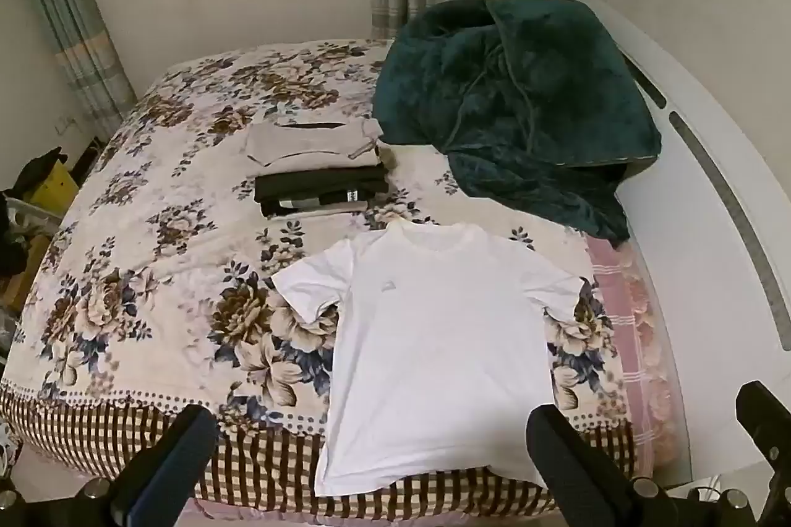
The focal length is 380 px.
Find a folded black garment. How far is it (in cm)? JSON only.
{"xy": [320, 192], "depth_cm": 84.2}
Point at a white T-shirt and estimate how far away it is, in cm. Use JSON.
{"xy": [437, 352], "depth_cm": 72.4}
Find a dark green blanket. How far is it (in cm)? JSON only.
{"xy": [514, 105], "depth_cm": 83.0}
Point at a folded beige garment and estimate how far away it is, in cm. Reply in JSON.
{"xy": [313, 142], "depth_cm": 85.6}
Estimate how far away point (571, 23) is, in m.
0.729
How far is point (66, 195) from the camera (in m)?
1.548
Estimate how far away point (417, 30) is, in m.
0.926
